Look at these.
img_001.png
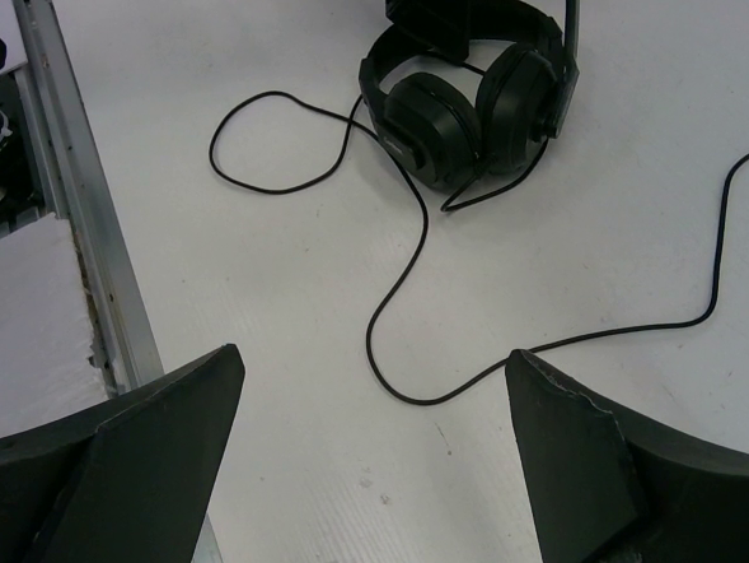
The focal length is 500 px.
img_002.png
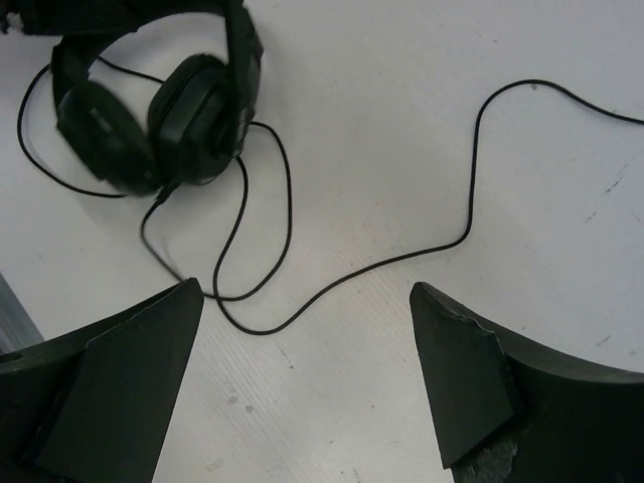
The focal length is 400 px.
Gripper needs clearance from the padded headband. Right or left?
right
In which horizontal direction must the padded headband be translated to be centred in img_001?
left
